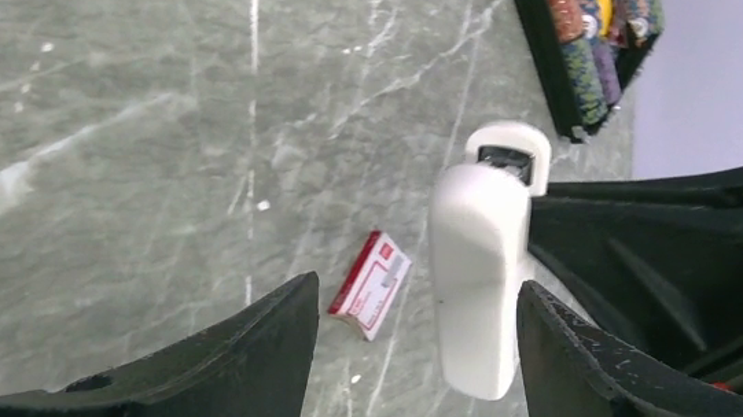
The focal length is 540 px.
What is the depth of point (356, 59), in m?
0.368
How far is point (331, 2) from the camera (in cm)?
35.1
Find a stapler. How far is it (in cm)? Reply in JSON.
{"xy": [481, 276], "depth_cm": 16.6}
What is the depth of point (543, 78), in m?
0.551
